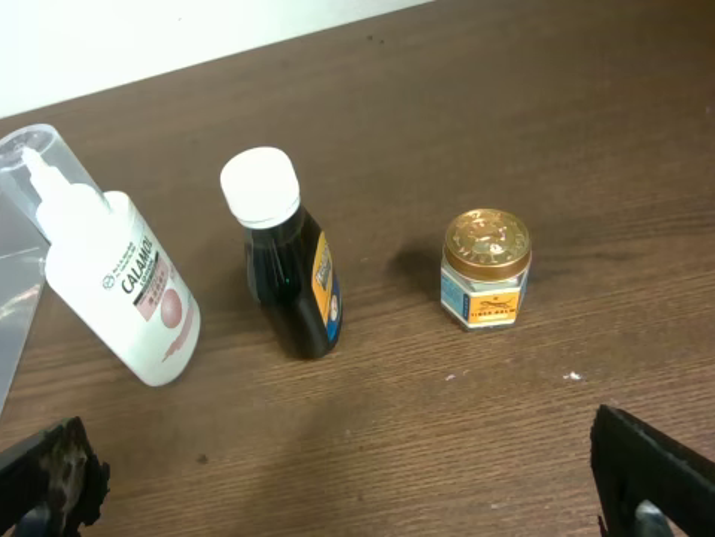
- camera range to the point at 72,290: 0.196 meters
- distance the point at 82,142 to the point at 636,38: 0.527 meters
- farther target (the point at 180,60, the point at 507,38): the point at 180,60
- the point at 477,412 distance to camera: 0.229 meters
